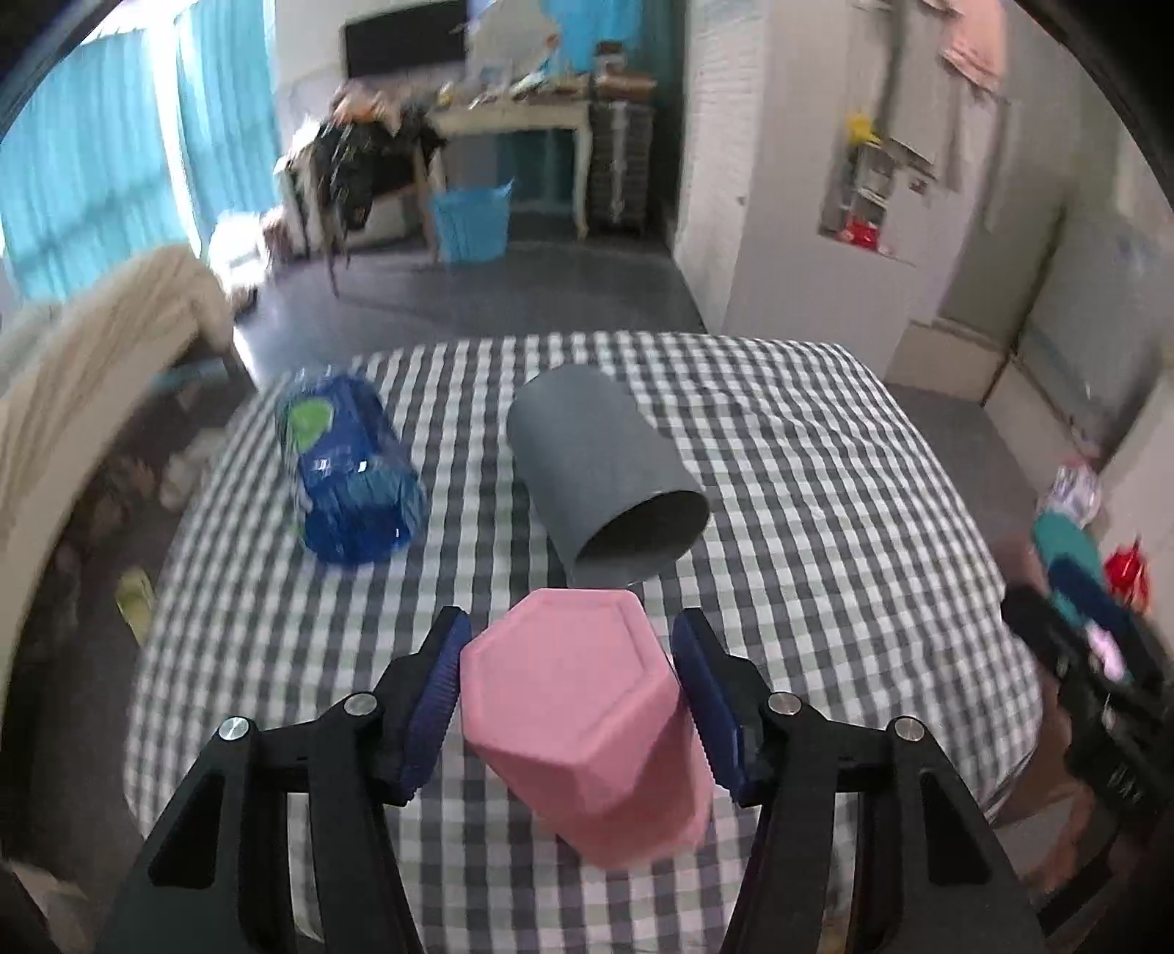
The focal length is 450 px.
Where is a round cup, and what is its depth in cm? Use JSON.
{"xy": [602, 470], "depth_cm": 18.2}
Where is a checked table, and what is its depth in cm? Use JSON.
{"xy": [807, 528], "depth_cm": 24.6}
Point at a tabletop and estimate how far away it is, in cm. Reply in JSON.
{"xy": [807, 455], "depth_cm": 28.0}
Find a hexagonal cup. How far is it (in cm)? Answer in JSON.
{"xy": [587, 726], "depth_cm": 8.2}
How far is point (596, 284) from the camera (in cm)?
159.9
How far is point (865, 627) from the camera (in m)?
0.203
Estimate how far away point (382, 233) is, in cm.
196.0
